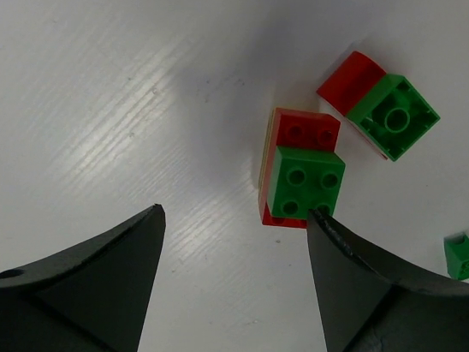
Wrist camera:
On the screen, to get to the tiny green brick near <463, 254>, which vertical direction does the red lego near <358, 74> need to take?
down
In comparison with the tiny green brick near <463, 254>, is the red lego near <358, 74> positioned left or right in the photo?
left
